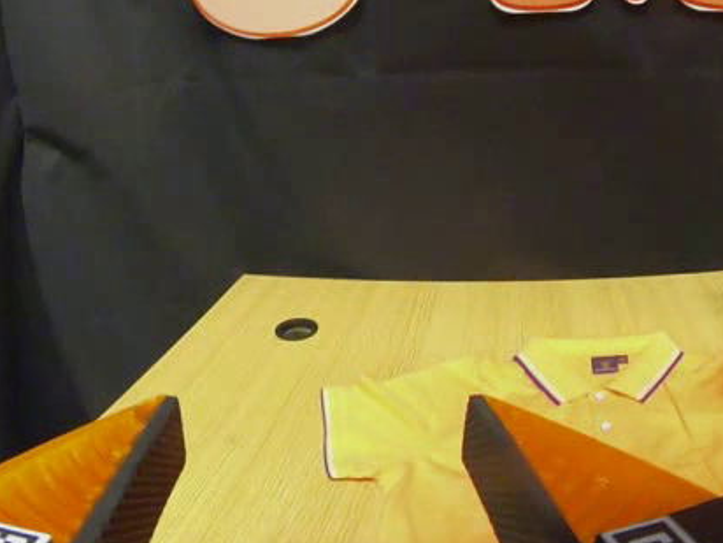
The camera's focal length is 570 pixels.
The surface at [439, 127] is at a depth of 26.6 in.
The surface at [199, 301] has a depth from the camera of 35.3 in.
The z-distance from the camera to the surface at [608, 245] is 27.4 in.
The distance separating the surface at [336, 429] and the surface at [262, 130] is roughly 18.2 in.
